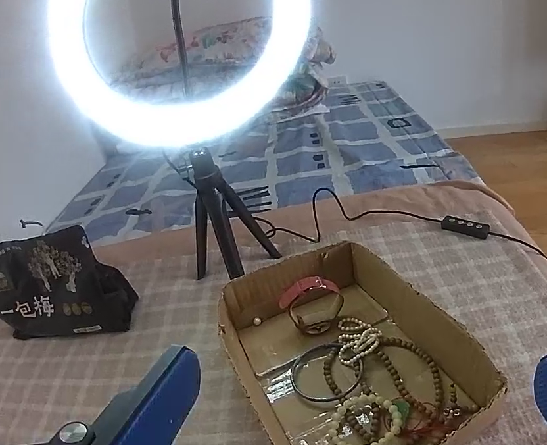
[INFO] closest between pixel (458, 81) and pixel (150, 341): Pixel (150, 341).
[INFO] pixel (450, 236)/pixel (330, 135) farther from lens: Pixel (330, 135).
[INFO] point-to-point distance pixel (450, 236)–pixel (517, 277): 12.5 cm.
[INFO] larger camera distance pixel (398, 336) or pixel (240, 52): Pixel (240, 52).
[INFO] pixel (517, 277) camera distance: 41.5 cm.
